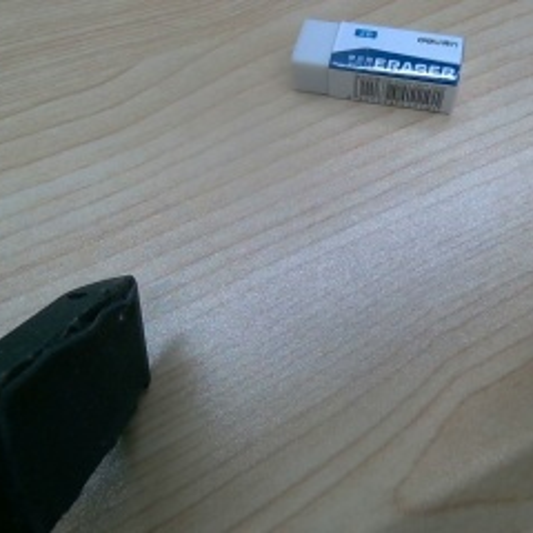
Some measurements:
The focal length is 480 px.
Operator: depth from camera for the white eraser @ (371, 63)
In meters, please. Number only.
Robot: 0.120
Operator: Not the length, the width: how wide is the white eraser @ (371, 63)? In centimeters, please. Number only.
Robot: 1.9
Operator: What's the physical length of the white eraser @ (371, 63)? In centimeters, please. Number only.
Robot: 4.1
